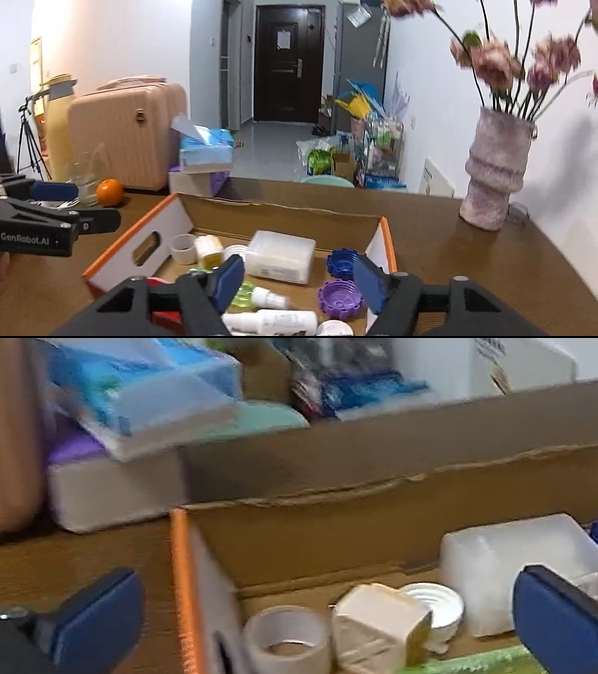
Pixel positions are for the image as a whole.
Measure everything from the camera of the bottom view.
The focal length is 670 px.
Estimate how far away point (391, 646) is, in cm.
31.1
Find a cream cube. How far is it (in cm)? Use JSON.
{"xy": [380, 631], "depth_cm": 31.2}
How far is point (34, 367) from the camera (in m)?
0.458
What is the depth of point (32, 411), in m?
0.449
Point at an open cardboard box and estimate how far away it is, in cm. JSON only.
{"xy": [427, 484], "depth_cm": 39.7}
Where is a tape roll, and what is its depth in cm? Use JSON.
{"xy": [286, 649], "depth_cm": 34.0}
